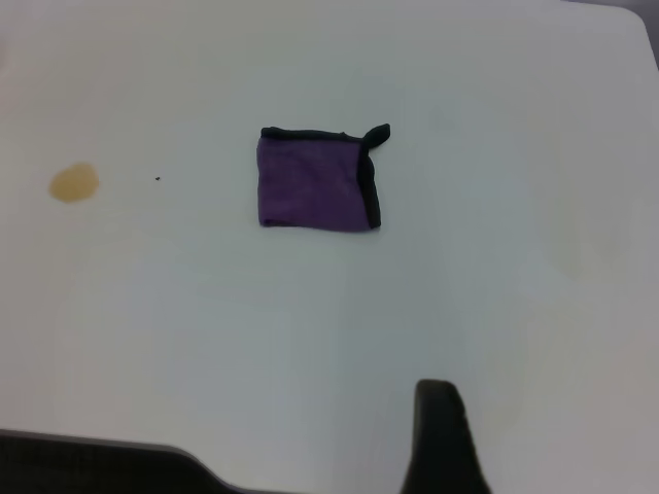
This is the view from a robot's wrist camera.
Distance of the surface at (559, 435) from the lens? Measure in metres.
About 0.481 metres
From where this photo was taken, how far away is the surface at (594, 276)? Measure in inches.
About 22.0 inches
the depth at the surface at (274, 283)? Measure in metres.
About 0.538 metres
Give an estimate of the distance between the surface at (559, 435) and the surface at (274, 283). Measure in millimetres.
About 255 millimetres
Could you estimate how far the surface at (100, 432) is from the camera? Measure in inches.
About 18.3 inches
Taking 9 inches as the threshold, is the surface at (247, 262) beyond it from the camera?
Yes
